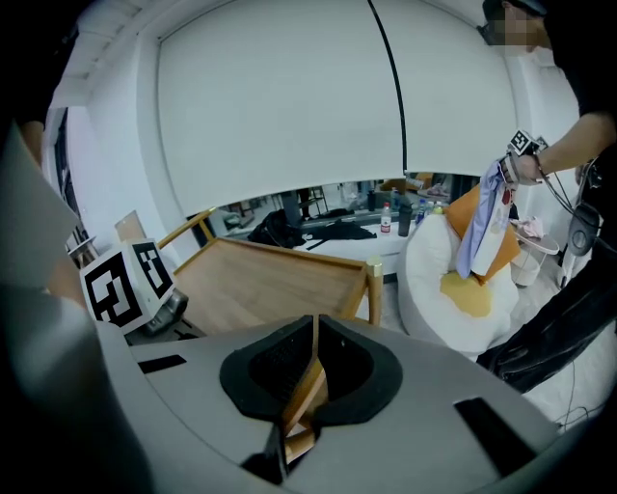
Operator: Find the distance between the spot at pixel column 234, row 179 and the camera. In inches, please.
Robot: roughly 33.8 in
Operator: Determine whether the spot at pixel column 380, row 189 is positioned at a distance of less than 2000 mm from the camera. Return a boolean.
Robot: true
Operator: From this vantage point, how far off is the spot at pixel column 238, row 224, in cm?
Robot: roughly 185.5 cm
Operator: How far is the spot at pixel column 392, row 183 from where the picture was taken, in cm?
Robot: roughly 143.4 cm
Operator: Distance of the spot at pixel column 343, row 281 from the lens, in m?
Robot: roughly 0.235 m
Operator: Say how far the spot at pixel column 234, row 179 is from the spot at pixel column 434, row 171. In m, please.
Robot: roughly 1.414 m
